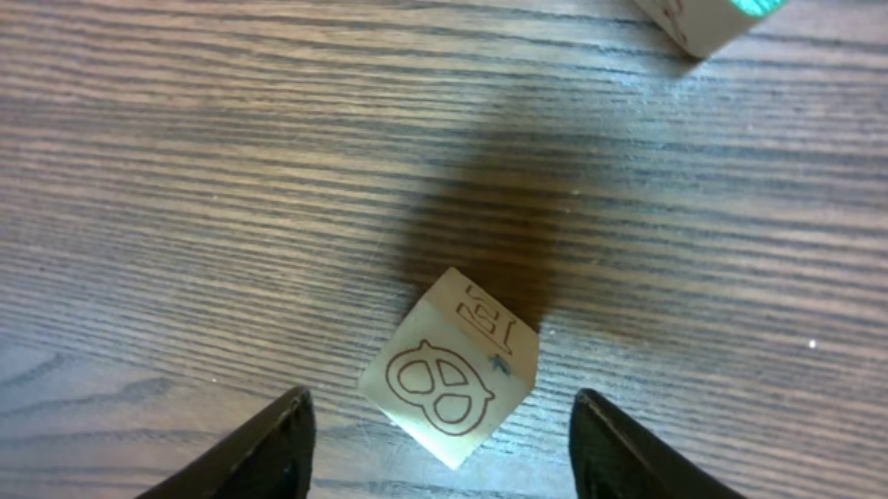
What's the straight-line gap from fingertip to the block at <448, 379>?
0.8 centimeters
